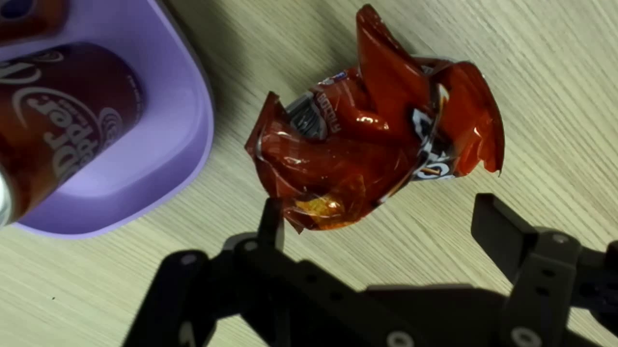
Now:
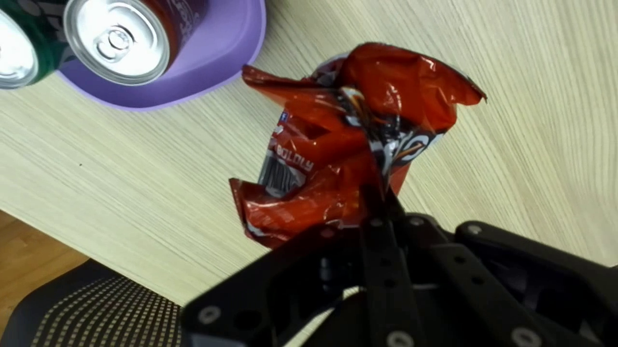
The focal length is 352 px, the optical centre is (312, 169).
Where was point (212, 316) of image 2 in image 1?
on the gripper
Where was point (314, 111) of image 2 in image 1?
moved
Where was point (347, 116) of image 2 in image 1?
moved
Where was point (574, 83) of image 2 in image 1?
out of view
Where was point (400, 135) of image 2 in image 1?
moved
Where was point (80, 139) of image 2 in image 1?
[46, 270]
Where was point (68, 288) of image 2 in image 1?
out of view
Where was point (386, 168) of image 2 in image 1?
moved
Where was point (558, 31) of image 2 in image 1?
out of view
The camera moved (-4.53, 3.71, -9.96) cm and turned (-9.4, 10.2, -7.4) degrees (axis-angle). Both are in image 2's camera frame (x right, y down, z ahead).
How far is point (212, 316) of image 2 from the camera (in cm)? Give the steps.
Match in image 1: it moves with the camera, so can't triangulate
Estimated depth ≈ 8.4 cm
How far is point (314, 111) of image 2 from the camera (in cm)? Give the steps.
Match in image 1: it moved, so can't triangulate
Estimated depth ≈ 14.8 cm
